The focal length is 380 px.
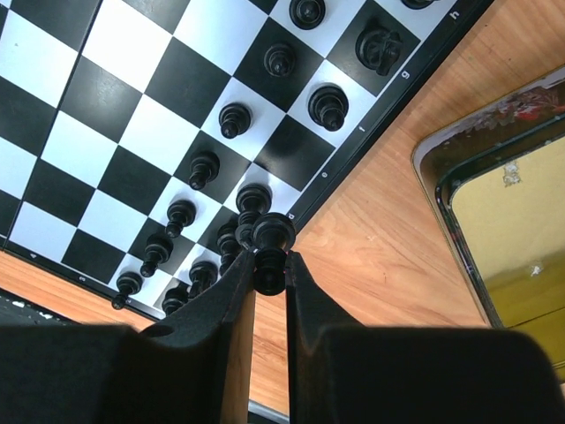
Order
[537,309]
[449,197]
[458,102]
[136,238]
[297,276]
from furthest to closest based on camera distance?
1. [537,309]
2. [136,238]
3. [458,102]
4. [449,197]
5. [297,276]

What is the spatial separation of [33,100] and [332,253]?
0.618 ft

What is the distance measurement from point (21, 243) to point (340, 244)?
0.647 ft

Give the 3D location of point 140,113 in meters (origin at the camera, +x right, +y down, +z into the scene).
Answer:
(-0.071, -0.049, 0.190)

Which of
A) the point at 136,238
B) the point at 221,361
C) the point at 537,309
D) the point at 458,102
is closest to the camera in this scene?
the point at 221,361

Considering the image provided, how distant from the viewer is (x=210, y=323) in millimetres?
79

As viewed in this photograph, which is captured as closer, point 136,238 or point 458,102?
point 458,102

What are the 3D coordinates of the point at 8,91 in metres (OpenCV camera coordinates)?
(-0.134, -0.059, 0.185)

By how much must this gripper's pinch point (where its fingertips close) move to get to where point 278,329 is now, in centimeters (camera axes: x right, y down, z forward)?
(0.1, 6.9, 13.7)

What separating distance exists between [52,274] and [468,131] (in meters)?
0.260

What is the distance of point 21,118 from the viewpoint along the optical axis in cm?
19.2

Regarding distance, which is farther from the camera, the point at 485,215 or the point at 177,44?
the point at 485,215

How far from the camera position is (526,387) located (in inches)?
1.17

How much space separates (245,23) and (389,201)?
0.426 feet

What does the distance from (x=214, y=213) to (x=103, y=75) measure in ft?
0.292

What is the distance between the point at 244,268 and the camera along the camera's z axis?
11.9cm

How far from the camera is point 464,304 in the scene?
273mm

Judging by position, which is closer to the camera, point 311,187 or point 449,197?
point 449,197

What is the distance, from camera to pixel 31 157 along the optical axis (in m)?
0.203

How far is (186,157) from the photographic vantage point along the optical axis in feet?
0.660

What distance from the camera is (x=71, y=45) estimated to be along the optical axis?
17.5cm

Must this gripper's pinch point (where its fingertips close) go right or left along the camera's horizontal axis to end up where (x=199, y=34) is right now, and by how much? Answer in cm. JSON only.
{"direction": "left", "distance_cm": 3.4}

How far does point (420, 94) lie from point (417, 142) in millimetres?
27

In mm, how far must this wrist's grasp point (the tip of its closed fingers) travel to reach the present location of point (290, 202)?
69

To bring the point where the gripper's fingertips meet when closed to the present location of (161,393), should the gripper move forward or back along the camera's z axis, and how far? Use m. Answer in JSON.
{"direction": "back", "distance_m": 0.103}

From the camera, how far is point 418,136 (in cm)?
21.2

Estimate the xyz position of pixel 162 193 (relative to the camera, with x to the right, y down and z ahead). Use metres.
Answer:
(-0.066, -0.010, 0.212)
